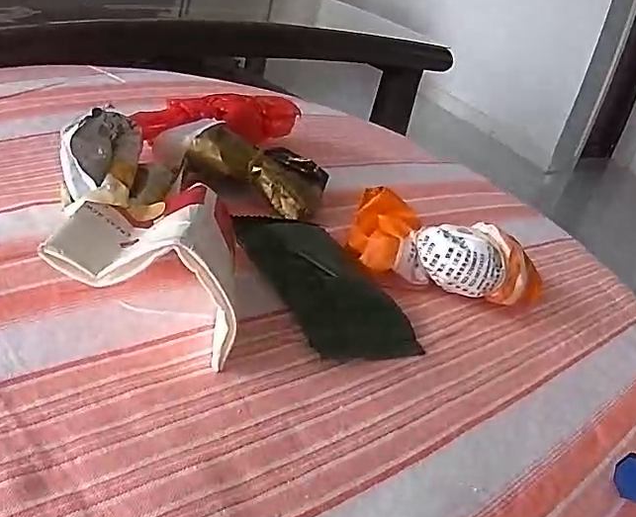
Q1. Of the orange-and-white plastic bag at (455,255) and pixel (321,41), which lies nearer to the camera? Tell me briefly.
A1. Should be the orange-and-white plastic bag at (455,255).

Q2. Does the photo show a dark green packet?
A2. Yep

